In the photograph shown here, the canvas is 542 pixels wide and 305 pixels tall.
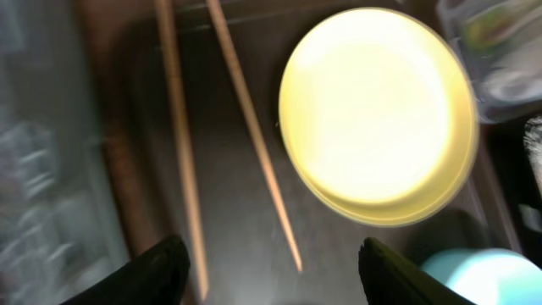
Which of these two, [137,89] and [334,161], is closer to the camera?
[137,89]

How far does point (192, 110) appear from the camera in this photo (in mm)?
219

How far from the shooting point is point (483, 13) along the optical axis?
0.264 metres

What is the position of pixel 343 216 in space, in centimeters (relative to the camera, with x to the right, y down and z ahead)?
(6.1, 5.5, 23.8)

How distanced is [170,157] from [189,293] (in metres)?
0.104

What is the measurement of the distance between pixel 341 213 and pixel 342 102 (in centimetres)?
9.8

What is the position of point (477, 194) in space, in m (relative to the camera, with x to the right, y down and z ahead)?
(0.201, 0.041, 0.268)

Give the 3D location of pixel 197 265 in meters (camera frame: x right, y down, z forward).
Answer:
(-0.058, 0.086, 0.209)

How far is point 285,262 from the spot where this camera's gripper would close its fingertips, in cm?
14.1

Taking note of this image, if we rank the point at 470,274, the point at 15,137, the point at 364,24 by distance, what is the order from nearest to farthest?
the point at 15,137 → the point at 470,274 → the point at 364,24

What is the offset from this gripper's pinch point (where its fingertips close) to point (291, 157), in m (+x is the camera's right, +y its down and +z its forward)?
(0.015, -0.030, 0.119)

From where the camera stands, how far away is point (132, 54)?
8.39 inches

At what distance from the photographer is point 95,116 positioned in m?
0.201

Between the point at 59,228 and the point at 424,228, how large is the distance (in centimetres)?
29.5

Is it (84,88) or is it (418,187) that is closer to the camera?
(84,88)

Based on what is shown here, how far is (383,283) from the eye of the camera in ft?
0.255

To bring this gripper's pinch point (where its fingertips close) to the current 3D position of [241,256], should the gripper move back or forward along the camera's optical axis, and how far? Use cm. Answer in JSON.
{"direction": "forward", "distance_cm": 12.2}

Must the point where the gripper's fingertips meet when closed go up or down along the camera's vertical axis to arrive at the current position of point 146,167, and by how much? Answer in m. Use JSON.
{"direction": "up", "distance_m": 0.023}

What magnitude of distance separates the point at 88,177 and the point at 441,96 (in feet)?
1.018

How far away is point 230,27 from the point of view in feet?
0.758

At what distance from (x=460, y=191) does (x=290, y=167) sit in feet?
0.566

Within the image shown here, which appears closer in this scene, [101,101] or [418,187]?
[101,101]

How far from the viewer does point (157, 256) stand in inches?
2.99

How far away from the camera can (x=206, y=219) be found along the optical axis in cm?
21.4

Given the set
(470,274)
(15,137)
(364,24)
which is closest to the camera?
(15,137)

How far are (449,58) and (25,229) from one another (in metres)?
0.361

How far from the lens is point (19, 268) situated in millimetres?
178
